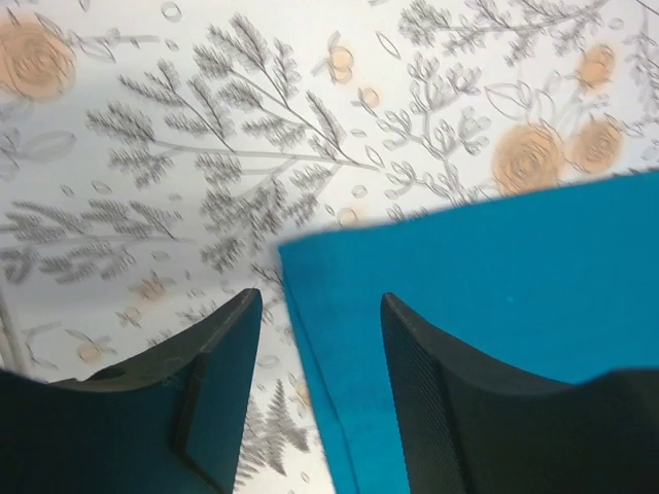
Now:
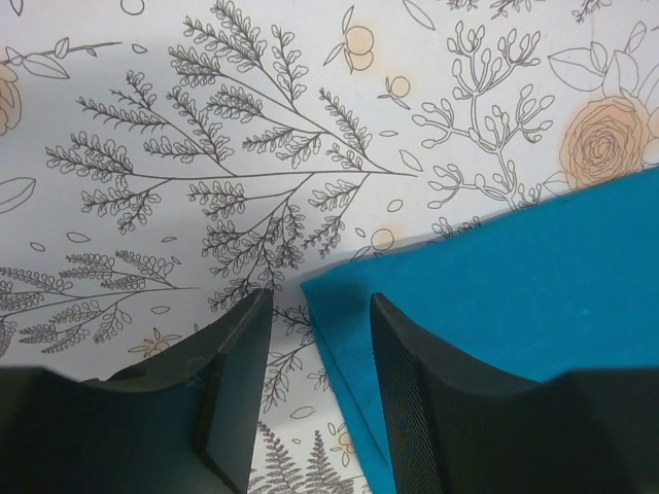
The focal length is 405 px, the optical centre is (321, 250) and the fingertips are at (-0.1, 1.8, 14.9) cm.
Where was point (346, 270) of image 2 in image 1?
[317, 241]
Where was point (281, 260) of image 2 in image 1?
[264, 226]
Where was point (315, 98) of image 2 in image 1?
[303, 98]
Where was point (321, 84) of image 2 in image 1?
[309, 88]
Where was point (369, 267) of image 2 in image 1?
[336, 240]
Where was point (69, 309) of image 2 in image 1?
[84, 246]
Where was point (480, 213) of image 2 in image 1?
[427, 205]
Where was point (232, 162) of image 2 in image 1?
[233, 140]
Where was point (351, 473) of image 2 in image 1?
[305, 423]
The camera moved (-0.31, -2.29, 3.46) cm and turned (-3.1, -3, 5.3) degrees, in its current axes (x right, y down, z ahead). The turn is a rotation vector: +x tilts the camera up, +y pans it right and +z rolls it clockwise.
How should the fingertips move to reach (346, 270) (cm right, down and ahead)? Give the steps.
In image 1: (317, 241)
Lens distortion: small
Without the rotation = (317, 241) rotated by (3.1, 3, -5.3) degrees = (336, 218)
Disparity in y = 218 - 270 = -52 px
Pixels from centre = 218 - 250 = -32 px
Depth = (focal length · move down - pixels from centre · move ahead) / disparity = (405 · (-2.29) - (-32) · 3.46) / (-52) = (-927.45 - (-110.72)) / (-52) = -816.73 / (-52) = 15.7 cm
Right of the camera = (x - centre x) · depth / focal length = (346 - 321) · 15.7 / 405 = 1.0 cm
Down from the camera = (y - centre y) · depth / focal length = (270 - 250) · 15.7 / 405 = 0.8 cm
From the fingertips = (right, down, depth) - fingertips = (1.0, 0.8, 15.7) - (-0.1, 1.8, 14.9) = (1.1, -1.0, 0.8) cm
If I closed now, would that point be between the fingertips? maybe
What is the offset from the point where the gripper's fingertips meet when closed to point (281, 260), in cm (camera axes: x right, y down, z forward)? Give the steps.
In image 1: (264, 226)
Lens distortion: small
Without the rotation = (264, 226) rotated by (3.1, 3, -5.3) degrees = (282, 209)
Disparity in y = 209 - 260 = -51 px
Pixels from centre = 209 - 250 = -41 px
Depth = (focal length · move down - pixels from centre · move ahead) / disparity = (405 · (-2.29) - (-41) · 3.46) / (-51) = (-927.45 - (-141.86)) / (-51) = -785.59 / (-51) = 15.4 cm
Right of the camera = (x - centre x) · depth / focal length = (281 - 321) · 15.4 / 405 = -1.5 cm
Down from the camera = (y - centre y) · depth / focal length = (260 - 250) · 15.4 / 405 = 0.4 cm
From the fingertips = (right, down, depth) - fingertips = (-1.5, 0.4, 15.4) - (-0.1, 1.8, 14.9) = (-1.4, -1.4, 0.5) cm
If I closed now, would that point be between the fingertips? maybe
